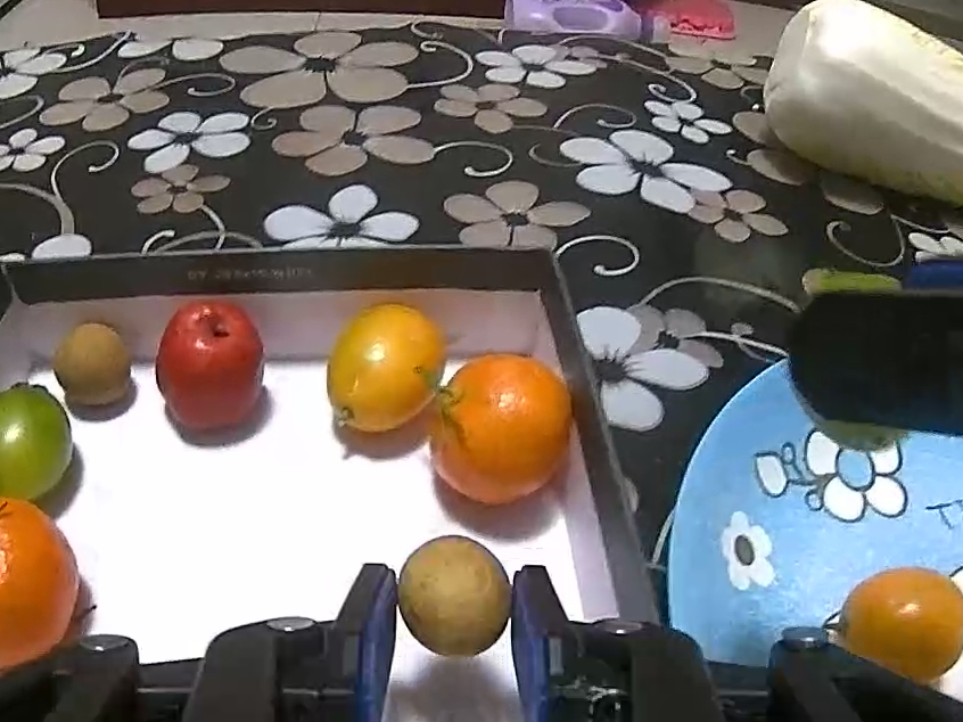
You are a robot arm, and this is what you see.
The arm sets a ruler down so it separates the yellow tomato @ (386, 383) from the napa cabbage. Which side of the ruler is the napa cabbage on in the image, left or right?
right
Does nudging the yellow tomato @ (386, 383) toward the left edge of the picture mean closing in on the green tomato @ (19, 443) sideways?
yes
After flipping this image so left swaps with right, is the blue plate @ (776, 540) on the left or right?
left
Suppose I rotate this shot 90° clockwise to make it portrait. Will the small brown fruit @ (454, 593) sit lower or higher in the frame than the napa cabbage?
higher
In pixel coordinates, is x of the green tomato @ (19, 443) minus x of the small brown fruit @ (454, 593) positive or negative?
negative
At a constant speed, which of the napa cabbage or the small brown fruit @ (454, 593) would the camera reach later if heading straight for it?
the napa cabbage
